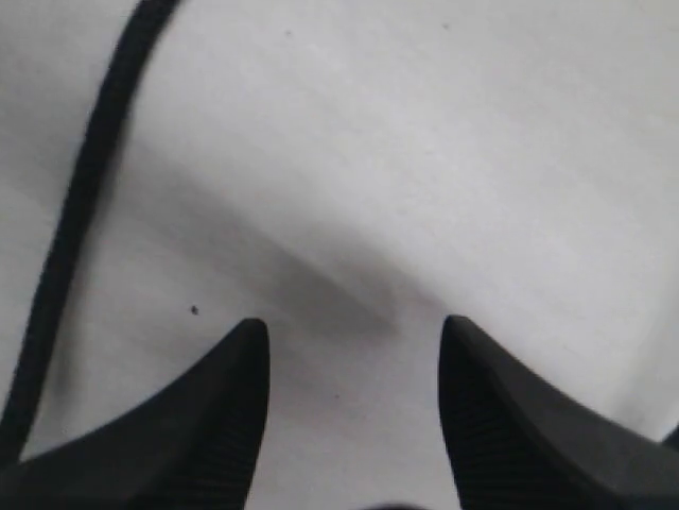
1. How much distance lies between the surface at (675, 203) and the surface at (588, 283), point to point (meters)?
0.034 meters.
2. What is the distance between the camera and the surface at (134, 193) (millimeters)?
132 millimeters.
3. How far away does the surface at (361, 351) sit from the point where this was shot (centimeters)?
14.7 centimeters.
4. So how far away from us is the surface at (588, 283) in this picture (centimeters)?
15.3 centimeters.
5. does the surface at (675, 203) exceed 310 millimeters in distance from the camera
Nope.
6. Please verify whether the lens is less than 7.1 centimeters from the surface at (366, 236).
Nope.
